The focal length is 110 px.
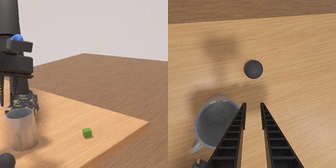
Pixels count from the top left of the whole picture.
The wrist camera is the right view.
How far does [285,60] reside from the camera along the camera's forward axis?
29.9 centimetres

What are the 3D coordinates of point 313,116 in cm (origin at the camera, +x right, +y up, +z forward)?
(18.4, -9.6, 33.2)

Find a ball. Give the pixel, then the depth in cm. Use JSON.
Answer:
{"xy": [253, 69], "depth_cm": 22.9}

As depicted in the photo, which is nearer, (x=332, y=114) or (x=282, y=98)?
(x=282, y=98)

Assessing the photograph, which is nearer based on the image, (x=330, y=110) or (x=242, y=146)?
(x=242, y=146)

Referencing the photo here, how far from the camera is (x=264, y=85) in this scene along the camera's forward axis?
0.925 feet

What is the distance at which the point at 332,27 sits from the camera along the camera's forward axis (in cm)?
34.8

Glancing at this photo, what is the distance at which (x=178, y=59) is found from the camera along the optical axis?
225 millimetres

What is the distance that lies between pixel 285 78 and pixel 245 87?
114 mm

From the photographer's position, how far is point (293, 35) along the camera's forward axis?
0.306 meters

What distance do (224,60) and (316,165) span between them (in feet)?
1.341

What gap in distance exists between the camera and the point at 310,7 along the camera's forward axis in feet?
4.845

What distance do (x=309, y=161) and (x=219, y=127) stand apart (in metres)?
0.295

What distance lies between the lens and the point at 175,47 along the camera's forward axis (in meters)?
0.222

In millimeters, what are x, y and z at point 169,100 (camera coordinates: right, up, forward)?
(-164, -33, 222)

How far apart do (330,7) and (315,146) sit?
6.612 feet

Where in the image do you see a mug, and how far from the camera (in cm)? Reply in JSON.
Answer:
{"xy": [213, 121], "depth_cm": 24.3}

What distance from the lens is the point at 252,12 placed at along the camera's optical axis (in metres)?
1.240

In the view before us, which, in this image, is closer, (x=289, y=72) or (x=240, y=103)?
(x=240, y=103)
